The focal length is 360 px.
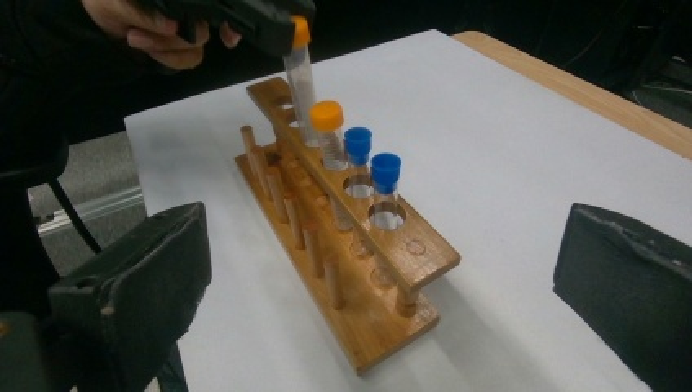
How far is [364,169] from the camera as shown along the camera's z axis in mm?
234

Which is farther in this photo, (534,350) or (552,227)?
(552,227)

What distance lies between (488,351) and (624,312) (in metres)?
0.193

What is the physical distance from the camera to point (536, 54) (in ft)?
4.696

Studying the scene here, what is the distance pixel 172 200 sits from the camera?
34.6 cm

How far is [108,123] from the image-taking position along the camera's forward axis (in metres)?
1.253

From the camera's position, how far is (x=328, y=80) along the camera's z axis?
1.640 ft

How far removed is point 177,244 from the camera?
73 mm

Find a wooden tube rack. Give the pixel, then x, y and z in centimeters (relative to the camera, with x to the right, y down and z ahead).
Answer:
(384, 314), at (2.7, 8.2, 24.4)

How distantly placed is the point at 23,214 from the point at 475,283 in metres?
0.436

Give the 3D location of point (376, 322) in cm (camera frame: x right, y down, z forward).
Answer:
(2.1, 8.6, 24.0)

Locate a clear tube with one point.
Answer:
(301,77)

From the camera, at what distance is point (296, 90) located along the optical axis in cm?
23.6

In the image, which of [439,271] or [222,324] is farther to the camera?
[222,324]

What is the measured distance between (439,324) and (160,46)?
282mm

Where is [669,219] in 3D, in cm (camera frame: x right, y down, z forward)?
(28.7, 2.1, 31.2)

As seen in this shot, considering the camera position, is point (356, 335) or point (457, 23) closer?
point (356, 335)

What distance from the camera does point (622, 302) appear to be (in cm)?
7.0

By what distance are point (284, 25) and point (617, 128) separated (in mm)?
406
